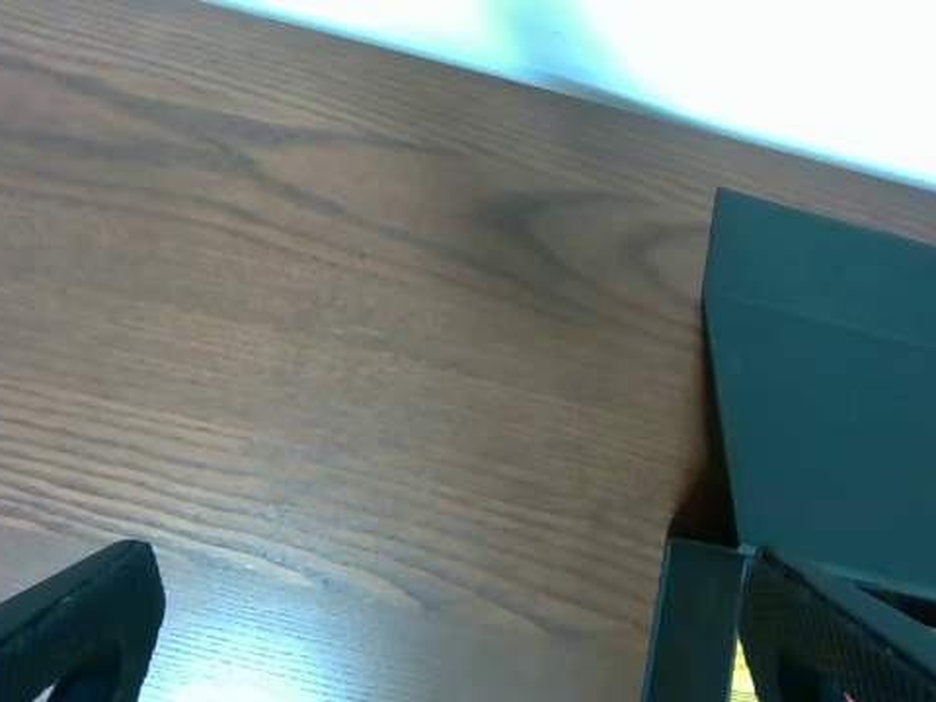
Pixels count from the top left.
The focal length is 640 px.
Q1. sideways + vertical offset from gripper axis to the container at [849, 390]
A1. 25.7 centimeters to the right; 12.6 centimeters down

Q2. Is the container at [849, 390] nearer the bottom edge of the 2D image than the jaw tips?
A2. no

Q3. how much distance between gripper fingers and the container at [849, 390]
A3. 40.0 centimeters

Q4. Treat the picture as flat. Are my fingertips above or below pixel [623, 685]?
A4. above

